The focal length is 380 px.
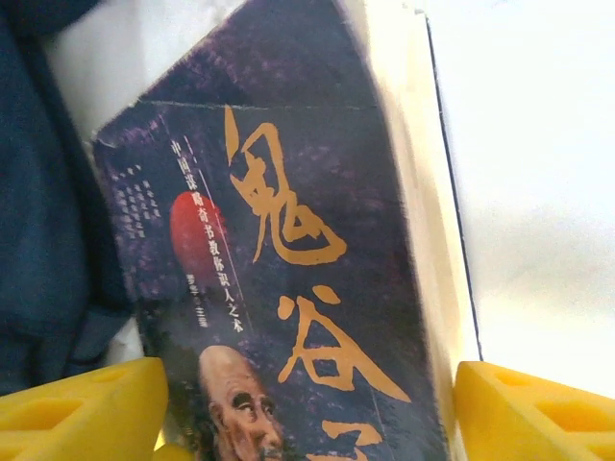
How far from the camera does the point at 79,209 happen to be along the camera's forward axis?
0.537ft

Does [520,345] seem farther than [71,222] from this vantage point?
No

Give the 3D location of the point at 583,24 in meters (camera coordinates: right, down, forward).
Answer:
(0.064, -0.048, 0.087)

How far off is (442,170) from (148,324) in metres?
0.133

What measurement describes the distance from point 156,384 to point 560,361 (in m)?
0.105

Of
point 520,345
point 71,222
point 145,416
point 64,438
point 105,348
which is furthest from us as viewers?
point 105,348

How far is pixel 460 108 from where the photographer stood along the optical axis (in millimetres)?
103

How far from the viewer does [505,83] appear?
3.80 inches

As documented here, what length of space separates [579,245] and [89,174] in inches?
7.55

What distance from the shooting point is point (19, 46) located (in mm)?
176

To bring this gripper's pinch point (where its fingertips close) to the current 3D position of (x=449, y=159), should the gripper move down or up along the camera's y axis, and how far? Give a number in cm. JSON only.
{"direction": "up", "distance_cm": 5.7}

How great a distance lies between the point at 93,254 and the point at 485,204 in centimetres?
16.1

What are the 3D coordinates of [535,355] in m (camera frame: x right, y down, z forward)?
(0.063, 0.034, 0.104)

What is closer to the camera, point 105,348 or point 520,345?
point 520,345

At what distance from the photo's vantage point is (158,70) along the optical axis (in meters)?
0.158

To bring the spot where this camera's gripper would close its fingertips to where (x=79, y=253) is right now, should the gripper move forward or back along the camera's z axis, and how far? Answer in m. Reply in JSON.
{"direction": "forward", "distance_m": 0.070}

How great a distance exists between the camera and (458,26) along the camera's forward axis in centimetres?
10.0

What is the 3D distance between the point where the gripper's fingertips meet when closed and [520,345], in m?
0.061

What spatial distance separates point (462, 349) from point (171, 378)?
0.392 feet

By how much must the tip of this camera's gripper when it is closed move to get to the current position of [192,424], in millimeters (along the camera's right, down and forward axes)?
(-49, 45, 66)

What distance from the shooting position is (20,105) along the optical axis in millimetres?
148

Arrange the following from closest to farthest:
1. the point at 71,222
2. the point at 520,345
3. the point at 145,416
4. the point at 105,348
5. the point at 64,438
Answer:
the point at 64,438, the point at 145,416, the point at 520,345, the point at 71,222, the point at 105,348

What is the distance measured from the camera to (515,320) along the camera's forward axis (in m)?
0.105

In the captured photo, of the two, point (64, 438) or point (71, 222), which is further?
point (71, 222)

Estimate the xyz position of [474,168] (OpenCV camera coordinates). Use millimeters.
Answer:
(46, -18, 104)

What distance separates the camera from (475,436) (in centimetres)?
8.1
